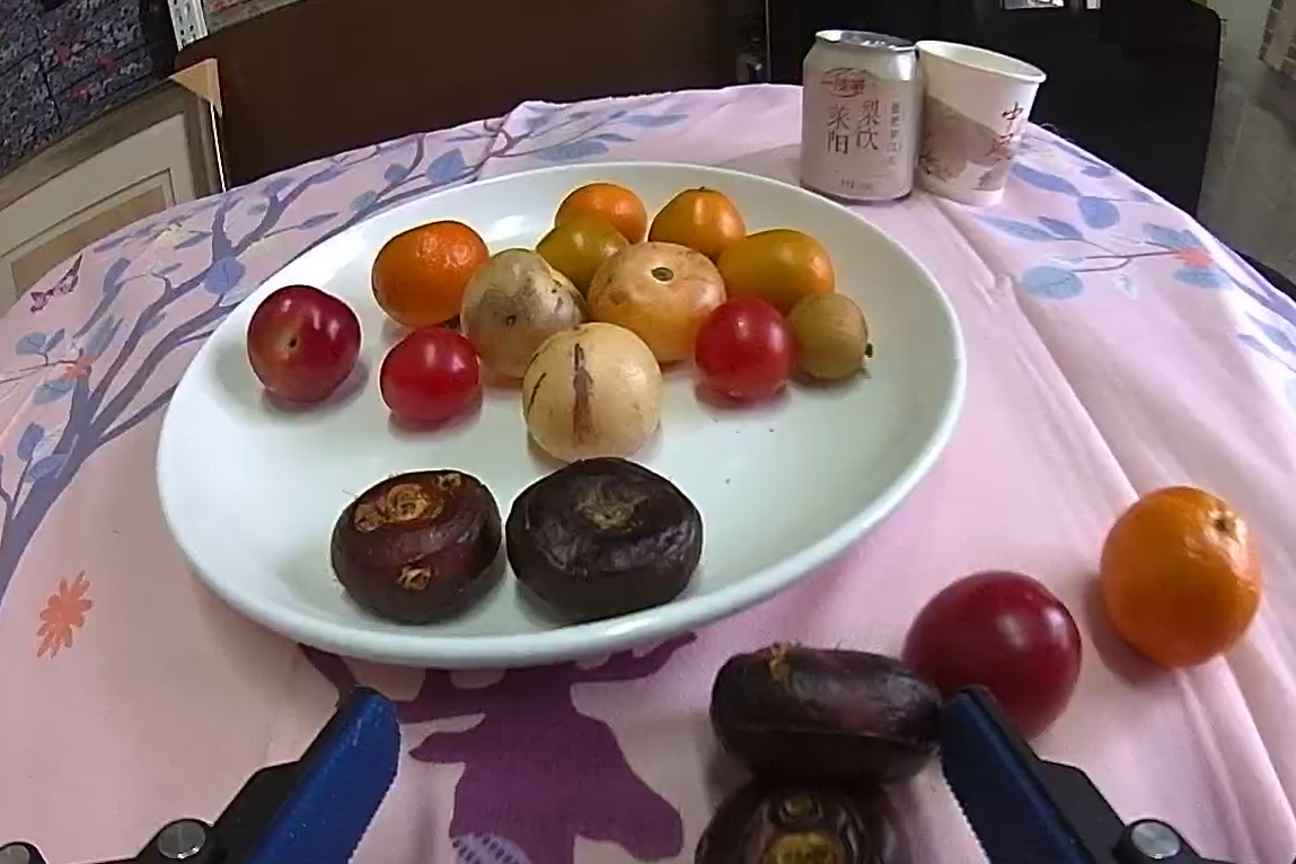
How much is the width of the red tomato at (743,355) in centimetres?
2.9 cm

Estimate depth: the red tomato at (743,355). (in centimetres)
19.8 cm

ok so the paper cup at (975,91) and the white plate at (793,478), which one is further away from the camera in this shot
the paper cup

